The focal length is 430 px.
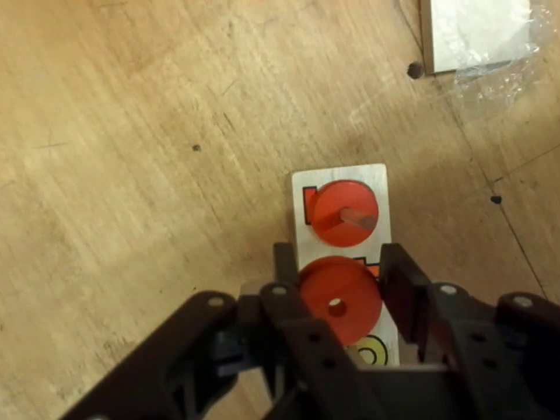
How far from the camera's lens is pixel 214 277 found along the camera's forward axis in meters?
0.253

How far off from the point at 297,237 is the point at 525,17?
0.167 m

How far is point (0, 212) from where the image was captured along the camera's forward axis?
242mm

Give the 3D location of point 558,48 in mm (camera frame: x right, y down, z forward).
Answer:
(160, -93, 254)

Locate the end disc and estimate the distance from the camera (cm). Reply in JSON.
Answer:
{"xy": [332, 212], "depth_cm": 23.9}

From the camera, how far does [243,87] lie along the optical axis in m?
0.245

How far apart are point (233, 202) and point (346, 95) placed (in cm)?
9.0

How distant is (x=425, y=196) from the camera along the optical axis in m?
0.257

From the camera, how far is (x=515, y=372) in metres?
0.088

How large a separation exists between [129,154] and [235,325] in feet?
0.528

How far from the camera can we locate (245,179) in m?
0.249

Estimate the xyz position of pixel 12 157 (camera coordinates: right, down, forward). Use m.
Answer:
(-0.154, -0.030, 0.239)

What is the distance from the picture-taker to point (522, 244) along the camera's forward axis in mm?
264

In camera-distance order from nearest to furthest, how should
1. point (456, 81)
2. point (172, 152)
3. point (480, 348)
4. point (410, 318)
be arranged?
1. point (480, 348)
2. point (410, 318)
3. point (456, 81)
4. point (172, 152)

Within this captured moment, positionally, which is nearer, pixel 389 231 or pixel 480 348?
pixel 480 348

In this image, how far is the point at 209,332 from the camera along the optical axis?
0.346 feet

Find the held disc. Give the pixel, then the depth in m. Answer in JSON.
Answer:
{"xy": [353, 291], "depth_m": 0.158}

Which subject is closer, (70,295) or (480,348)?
(480,348)
